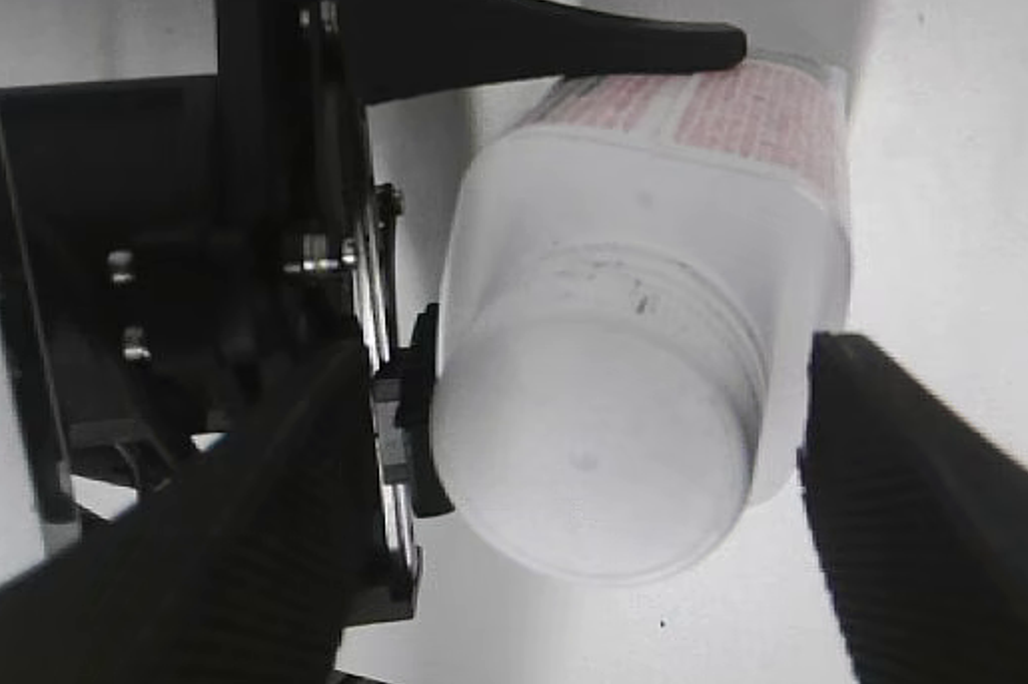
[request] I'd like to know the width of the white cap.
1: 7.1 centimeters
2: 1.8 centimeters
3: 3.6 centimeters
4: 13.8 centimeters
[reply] 3
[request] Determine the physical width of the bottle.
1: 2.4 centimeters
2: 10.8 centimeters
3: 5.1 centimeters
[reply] 3
